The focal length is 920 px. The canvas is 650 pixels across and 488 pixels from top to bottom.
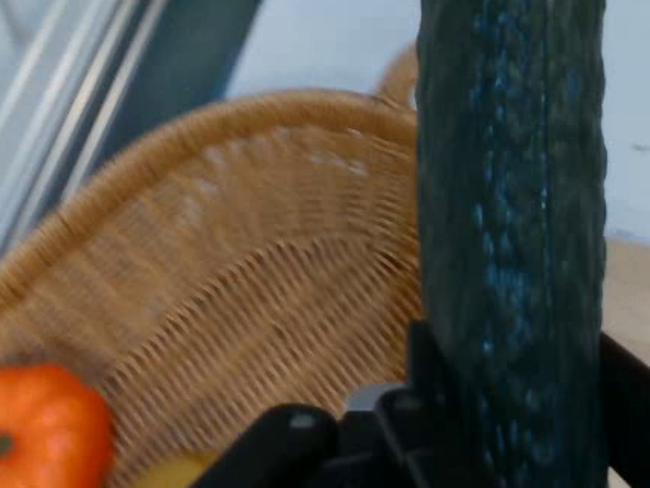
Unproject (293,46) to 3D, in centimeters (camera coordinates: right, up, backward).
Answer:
(-1.9, 12.2, -56.3)

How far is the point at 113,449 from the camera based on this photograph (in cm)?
46.4

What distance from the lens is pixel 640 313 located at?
42.7 cm

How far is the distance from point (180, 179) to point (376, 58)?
0.475 ft

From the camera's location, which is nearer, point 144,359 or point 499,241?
point 499,241

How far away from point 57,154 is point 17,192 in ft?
0.120

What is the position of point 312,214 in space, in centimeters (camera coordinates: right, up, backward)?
(-0.7, 1.5, -47.8)

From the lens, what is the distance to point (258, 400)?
46.2 centimetres

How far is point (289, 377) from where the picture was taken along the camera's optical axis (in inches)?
18.15

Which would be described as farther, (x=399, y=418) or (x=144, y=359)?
(x=144, y=359)

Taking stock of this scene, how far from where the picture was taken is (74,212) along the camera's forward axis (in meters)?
0.459

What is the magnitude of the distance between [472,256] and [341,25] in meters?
0.433

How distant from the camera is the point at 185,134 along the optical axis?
45.8 cm

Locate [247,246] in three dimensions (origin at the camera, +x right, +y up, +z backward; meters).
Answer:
(-0.041, -0.001, -0.490)

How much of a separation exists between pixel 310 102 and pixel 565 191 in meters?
0.312

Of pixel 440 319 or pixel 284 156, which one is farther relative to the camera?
pixel 284 156

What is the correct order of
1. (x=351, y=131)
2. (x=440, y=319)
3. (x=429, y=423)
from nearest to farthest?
1. (x=429, y=423)
2. (x=440, y=319)
3. (x=351, y=131)

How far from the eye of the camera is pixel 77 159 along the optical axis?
0.637 metres

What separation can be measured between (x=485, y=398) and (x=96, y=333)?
36.4 centimetres

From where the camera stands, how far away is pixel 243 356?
1.552 ft

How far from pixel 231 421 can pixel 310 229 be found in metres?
0.105

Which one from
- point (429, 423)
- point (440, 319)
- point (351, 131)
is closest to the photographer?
point (429, 423)

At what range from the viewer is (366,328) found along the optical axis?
459 mm
